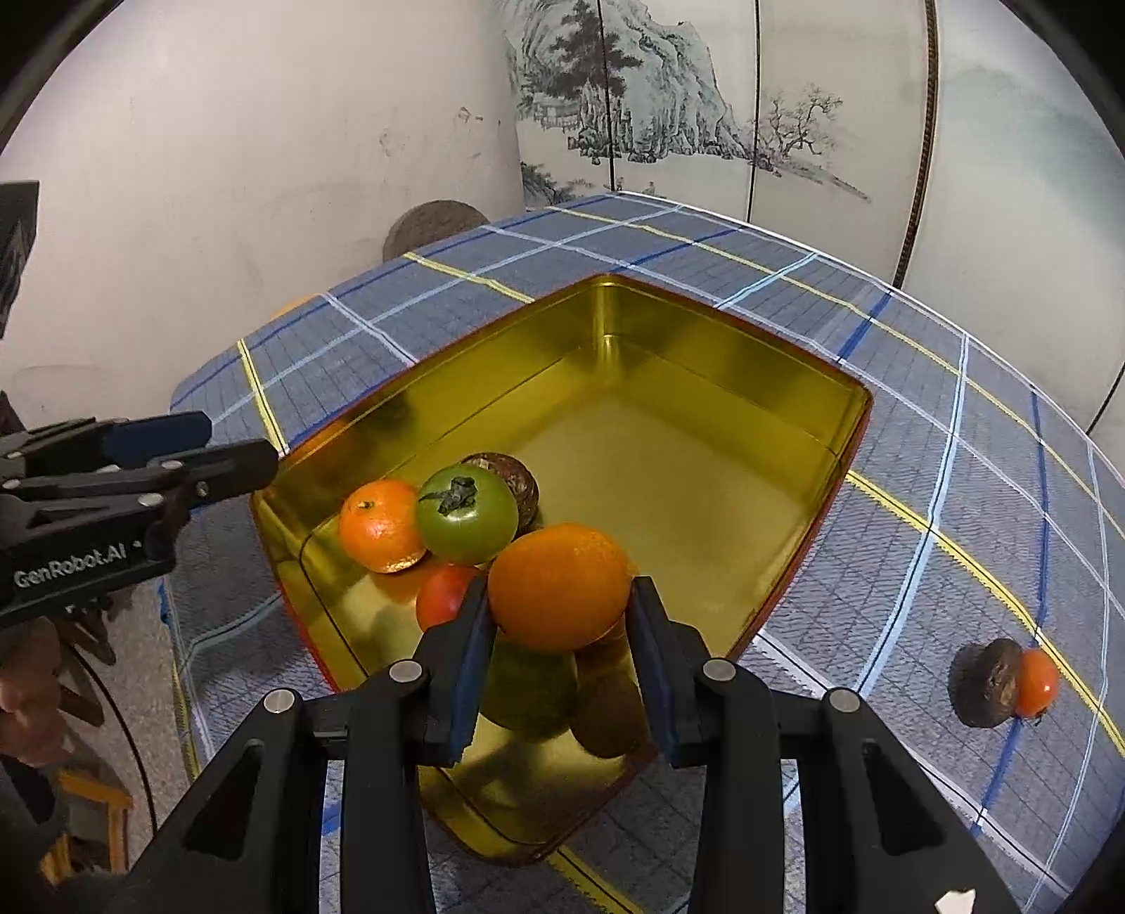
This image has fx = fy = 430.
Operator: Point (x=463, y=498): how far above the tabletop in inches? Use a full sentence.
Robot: Relative to the tabletop, the height of point (x=463, y=498) is 2in.
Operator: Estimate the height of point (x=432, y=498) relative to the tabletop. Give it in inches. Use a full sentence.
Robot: Relative to the tabletop, the height of point (x=432, y=498) is 2in.
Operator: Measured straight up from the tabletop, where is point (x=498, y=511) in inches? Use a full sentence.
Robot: Point (x=498, y=511) is 2in above the tabletop.
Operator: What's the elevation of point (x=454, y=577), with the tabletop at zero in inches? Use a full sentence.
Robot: Measured up from the tabletop, point (x=454, y=577) is at 1in.
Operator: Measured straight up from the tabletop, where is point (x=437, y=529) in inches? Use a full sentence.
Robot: Relative to the tabletop, the height of point (x=437, y=529) is 2in.
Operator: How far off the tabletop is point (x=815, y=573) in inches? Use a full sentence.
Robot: Relative to the tabletop, the height of point (x=815, y=573) is 0in.
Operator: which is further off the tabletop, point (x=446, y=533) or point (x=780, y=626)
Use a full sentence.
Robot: Of point (x=446, y=533) and point (x=780, y=626), point (x=446, y=533) is higher.
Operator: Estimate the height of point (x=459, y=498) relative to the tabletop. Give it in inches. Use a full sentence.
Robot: Point (x=459, y=498) is 2in above the tabletop.
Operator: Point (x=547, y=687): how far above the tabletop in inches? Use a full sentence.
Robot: Measured up from the tabletop, point (x=547, y=687) is at 1in.
